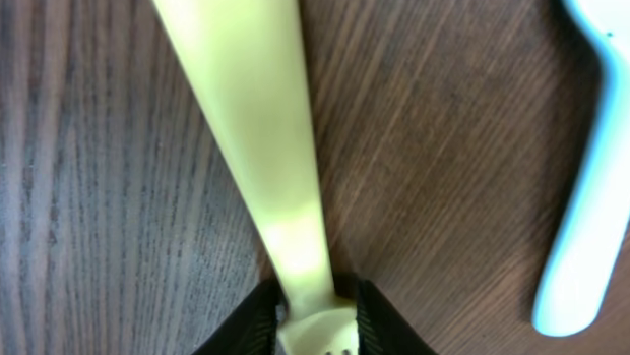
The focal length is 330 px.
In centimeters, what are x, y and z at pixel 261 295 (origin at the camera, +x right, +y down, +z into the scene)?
(-1.3, 2.9, 8.1)

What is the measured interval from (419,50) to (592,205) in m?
0.065

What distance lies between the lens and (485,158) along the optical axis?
0.080 meters

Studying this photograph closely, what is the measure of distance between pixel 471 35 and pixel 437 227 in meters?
0.049

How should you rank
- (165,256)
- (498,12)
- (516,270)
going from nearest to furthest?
(498,12) < (165,256) < (516,270)

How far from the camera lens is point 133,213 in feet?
0.251

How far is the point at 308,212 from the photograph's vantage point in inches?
2.95

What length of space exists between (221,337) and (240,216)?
2.7cm

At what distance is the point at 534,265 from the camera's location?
10.5 cm

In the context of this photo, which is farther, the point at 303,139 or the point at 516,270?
the point at 516,270

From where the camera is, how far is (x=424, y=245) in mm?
94

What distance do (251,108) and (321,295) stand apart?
5.4 centimetres

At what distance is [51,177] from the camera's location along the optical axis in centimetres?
6.9

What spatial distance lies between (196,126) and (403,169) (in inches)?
1.86

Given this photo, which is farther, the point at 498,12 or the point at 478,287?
the point at 478,287

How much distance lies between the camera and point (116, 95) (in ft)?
0.204

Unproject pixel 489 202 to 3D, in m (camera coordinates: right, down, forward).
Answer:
(0.047, 0.007, 0.088)

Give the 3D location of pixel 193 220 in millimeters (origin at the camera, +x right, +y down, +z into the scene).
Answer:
(-29, 10, 79)

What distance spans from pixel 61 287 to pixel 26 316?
1.6 centimetres

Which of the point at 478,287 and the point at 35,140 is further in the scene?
the point at 478,287

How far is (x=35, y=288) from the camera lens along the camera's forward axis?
3.32 inches

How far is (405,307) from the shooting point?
109mm

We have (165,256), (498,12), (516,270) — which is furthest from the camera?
(516,270)
